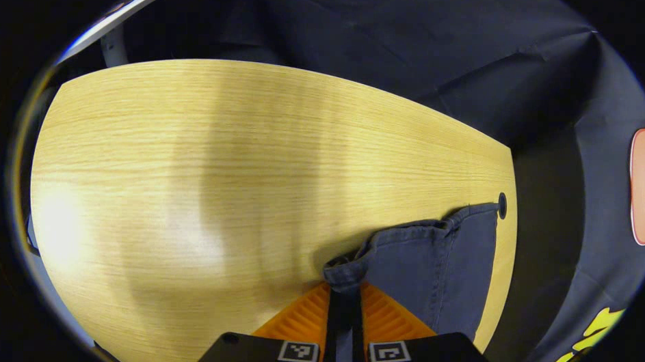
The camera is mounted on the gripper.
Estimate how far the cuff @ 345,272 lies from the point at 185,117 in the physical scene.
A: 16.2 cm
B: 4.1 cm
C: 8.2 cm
A
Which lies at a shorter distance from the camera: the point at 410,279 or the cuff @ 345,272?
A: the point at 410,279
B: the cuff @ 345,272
B
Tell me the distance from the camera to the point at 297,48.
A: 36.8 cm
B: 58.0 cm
B
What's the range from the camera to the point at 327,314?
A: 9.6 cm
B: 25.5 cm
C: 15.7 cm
A
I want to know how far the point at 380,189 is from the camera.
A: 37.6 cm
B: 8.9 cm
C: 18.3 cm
C
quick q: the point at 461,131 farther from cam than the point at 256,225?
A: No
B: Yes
B
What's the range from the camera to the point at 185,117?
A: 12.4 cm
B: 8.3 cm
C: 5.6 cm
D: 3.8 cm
A
